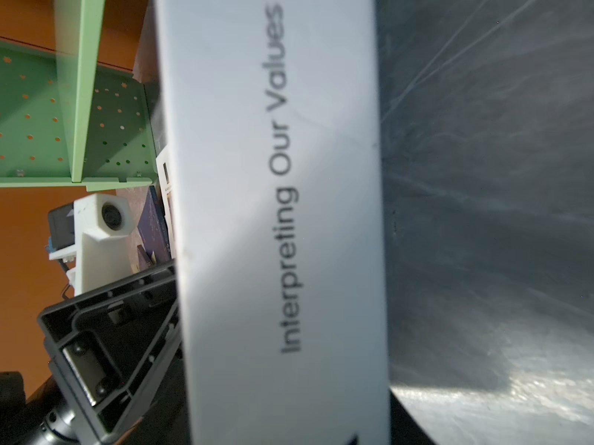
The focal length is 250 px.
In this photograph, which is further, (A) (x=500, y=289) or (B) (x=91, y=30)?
(B) (x=91, y=30)

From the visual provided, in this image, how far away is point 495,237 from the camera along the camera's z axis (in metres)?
0.124

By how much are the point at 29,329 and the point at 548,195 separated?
0.899 m

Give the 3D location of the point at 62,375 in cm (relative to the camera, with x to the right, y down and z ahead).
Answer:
(-10.9, 6.7, 10.9)

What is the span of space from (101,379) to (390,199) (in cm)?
17.3

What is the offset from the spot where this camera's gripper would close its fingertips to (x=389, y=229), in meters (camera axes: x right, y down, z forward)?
(0.064, -0.044, 0.061)

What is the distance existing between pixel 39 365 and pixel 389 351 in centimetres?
80.4

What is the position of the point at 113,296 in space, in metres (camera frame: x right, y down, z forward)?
(-0.092, 0.035, 0.119)

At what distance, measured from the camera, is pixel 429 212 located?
14.1cm

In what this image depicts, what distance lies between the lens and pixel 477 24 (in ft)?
0.385

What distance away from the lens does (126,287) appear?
0.121 metres

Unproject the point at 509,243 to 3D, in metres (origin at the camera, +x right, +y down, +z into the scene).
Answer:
(0.094, 0.009, 0.121)

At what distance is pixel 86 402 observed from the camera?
0.105 metres

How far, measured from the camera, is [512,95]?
4.45 inches

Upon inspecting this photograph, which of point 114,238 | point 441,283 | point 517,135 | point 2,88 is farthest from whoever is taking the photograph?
point 2,88

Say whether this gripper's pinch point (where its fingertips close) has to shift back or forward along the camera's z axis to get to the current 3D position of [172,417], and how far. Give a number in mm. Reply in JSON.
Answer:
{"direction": "back", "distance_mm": 28}

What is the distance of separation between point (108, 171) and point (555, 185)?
0.493m

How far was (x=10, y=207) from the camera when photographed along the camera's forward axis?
591 millimetres

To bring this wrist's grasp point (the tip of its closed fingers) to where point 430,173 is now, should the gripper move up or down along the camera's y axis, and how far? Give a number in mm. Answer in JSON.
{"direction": "up", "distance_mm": 73}

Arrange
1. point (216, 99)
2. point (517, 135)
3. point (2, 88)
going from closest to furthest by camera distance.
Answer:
point (216, 99)
point (517, 135)
point (2, 88)

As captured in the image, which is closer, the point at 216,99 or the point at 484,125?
the point at 216,99

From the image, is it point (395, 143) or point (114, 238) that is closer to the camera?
point (395, 143)

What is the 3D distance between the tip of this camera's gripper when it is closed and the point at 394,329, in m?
0.097

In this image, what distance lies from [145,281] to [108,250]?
0.282ft

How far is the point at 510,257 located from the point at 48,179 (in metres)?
0.486

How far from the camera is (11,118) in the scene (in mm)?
308

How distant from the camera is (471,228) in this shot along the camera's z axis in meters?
0.129
